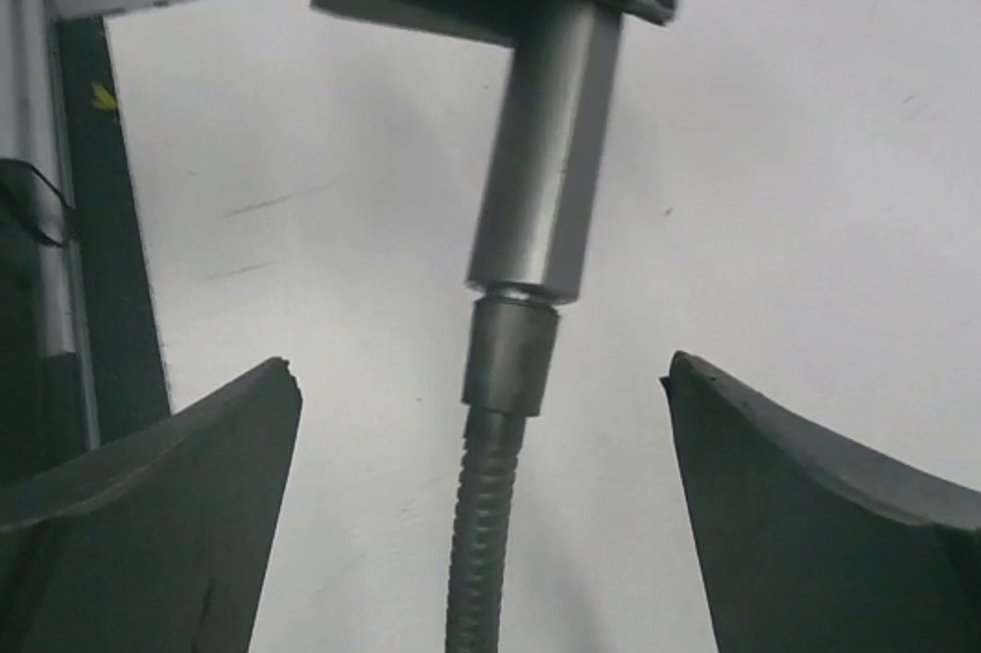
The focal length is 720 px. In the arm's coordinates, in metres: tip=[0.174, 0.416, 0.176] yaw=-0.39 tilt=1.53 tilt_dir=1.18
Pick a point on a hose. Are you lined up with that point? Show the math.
Hose: at (495, 436)
Where the gripper would land if lowered straight down: (477, 425)
Error right in the picture ≈ 0.004 m
Error up in the picture ≈ -0.004 m
Picture right, in the arm's axes = (cos(yaw), sin(yaw)) = (cos(-0.39), sin(-0.39)) = (0.925, -0.380)
Picture up, in the arm's axes = (-sin(yaw), cos(yaw)) = (0.380, 0.925)
Move = error right · picture right + error up · picture up = 0.004 · (0.925, -0.380) + (-0.004) · (0.380, 0.925) = (0.002, -0.005) m
Target = tip + move = (0.174, 0.416) + (0.002, -0.005) = (0.176, 0.411) m
Length of the move = √(0.002² + (-0.005)²) = 0.005 m
Lined up (within 0.02 m)? 0.005 < 0.02, so yes
